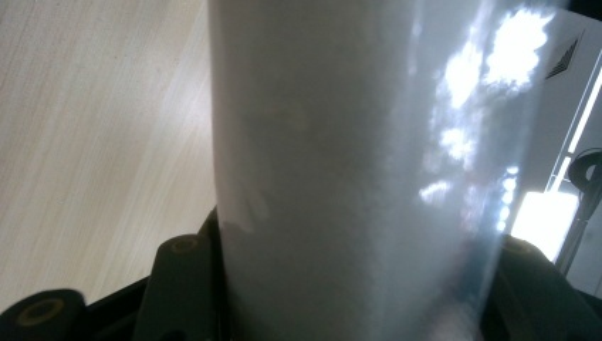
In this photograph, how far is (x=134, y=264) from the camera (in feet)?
0.915

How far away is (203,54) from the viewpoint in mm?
270

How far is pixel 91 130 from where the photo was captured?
17.7 centimetres

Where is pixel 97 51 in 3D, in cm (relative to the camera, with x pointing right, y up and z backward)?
(-10.8, 6.3, -16.3)

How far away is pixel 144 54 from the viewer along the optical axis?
0.650ft

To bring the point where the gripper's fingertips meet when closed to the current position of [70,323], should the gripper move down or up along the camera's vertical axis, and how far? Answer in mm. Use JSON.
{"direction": "down", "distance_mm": 21}

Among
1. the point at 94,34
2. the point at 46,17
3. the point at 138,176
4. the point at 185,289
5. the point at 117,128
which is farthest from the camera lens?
the point at 138,176

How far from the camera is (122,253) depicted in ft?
0.832

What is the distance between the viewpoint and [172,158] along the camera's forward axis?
282 millimetres

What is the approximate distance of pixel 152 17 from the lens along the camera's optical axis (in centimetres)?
19.4

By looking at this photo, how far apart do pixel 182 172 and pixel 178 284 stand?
0.868 feet

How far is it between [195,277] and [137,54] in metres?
0.177

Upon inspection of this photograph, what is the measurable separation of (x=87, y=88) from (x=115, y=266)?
0.500ft

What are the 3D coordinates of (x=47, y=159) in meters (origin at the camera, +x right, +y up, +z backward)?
(-0.129, 0.005, -0.156)

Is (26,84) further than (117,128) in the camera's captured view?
No

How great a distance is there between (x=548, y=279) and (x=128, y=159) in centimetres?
23.6

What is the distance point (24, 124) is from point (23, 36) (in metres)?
0.038

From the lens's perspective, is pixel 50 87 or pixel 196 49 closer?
pixel 50 87

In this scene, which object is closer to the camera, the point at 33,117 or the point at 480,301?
the point at 480,301

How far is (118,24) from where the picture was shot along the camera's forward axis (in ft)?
0.559

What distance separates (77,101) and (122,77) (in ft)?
0.112

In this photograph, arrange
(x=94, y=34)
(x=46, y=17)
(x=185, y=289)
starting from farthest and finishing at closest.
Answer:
(x=94, y=34) → (x=46, y=17) → (x=185, y=289)

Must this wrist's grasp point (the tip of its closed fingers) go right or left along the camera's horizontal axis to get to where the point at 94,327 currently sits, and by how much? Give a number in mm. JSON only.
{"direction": "left", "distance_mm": 51}

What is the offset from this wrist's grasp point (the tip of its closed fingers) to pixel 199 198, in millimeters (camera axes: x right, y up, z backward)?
(-127, -26, -250)

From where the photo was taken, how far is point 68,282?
0.202 m

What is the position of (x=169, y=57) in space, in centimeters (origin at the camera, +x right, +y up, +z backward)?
(-9.6, 8.3, -22.5)

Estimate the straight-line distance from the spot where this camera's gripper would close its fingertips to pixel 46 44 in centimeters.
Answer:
13.8
